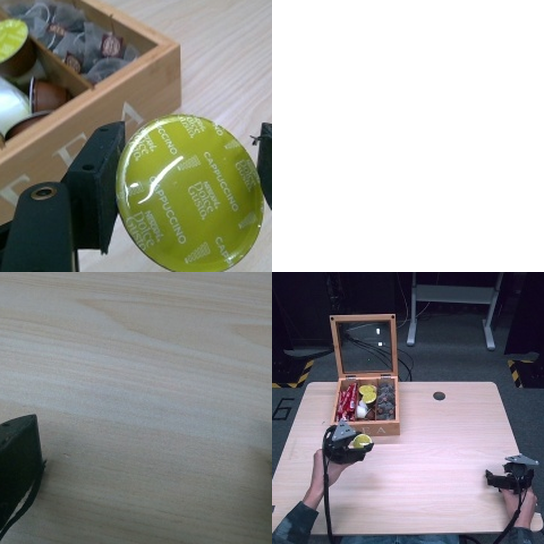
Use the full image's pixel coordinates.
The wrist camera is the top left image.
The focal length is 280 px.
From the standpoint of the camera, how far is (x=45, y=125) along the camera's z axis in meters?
0.19

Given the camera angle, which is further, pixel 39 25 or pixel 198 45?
pixel 198 45

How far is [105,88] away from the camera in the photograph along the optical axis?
0.20 metres

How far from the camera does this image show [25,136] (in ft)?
0.62

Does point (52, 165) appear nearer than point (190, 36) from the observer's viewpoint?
Yes

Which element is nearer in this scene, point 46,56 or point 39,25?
point 46,56

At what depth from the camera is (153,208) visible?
7.6 centimetres

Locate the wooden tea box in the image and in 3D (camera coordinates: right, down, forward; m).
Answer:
(108,114), at (-0.020, -0.017, 0.218)

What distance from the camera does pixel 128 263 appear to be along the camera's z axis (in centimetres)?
20.3

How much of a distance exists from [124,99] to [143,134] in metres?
0.14

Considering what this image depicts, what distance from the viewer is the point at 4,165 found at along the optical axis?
7.21 inches

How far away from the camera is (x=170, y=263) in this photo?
0.236 feet

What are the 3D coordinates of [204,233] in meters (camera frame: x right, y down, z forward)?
(0.019, 0.027, 0.075)

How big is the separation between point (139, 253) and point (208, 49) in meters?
0.24

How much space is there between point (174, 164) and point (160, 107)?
18.3 centimetres

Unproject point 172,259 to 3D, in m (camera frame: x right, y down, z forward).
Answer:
(0.009, 0.032, 0.072)

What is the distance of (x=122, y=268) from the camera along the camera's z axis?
0.662 feet
